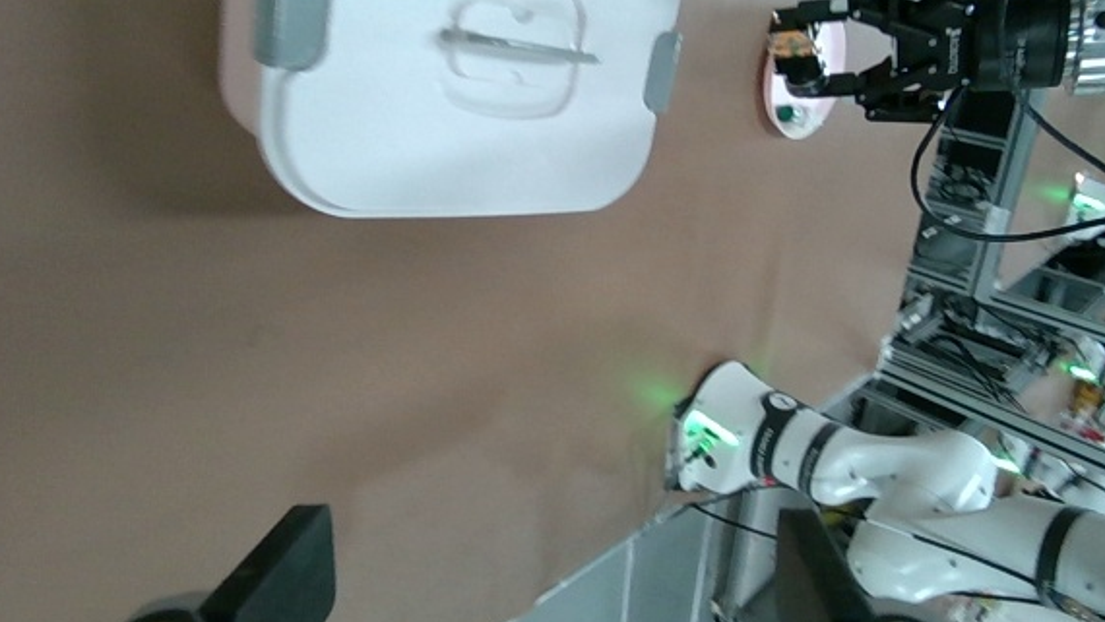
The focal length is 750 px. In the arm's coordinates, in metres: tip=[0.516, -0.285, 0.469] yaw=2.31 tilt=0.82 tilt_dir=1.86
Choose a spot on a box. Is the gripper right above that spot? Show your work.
Box: at (462, 35)
Going straight down, the gripper lands at: (66, 156)
Error right in the image ≈ 0.200 m
Error up in the image ≈ 0.067 m
Image right, in the arm's axes = (cos(yaw), sin(yaw)) = (cos(2.31), sin(2.31)) = (-0.674, 0.739)
Image up, in the arm's axes = (-sin(yaw), cos(yaw)) = (-0.739, -0.674)
Move = error right * image right + error up * image up = 0.200 * (-0.674, 0.739) + 0.067 * (-0.739, -0.674) = (-0.184, 0.103) m
Target = tip + move = (0.516, -0.285) + (-0.184, 0.103) = (0.332, -0.182) m
Length of the move = sqrt((-0.184)^2 + 0.103^2) = 0.211 m
Lined up (within 0.02 m)? 0.211 >= 0.02, so no
